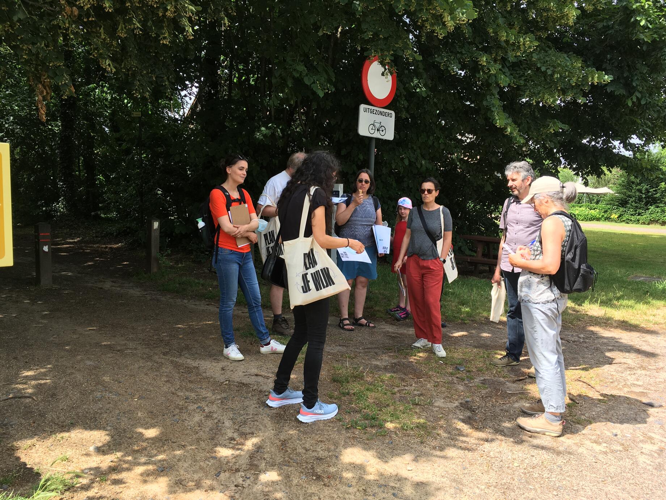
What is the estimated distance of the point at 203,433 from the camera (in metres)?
3.47

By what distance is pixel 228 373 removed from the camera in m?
4.57

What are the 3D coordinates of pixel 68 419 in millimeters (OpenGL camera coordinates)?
(-1791, -1142, -3562)

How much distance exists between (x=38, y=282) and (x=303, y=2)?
219 inches

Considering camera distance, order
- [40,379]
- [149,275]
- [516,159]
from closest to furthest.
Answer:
[40,379], [149,275], [516,159]

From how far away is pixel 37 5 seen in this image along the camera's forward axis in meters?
4.75

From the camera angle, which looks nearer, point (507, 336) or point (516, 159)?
point (507, 336)

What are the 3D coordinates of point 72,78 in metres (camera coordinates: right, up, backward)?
(-6.32, 4.17, -12.78)

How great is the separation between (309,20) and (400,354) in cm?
452

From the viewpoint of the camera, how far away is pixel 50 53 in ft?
15.6

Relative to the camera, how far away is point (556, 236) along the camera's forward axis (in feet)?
11.5

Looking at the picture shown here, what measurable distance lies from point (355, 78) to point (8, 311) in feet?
20.4

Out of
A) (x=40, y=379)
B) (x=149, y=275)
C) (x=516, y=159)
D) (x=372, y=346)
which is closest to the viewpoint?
(x=40, y=379)

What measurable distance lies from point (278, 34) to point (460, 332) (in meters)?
5.16

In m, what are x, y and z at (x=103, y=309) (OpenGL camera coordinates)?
(-2.92, -0.75, -6.69)

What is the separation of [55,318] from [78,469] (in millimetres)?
3608

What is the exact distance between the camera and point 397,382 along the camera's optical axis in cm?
455

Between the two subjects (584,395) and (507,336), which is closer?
(584,395)

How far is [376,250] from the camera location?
618 centimetres

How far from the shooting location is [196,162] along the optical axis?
941 centimetres

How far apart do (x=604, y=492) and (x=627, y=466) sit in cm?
42

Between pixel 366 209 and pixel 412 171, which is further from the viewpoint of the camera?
pixel 412 171

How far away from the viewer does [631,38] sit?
9008 millimetres
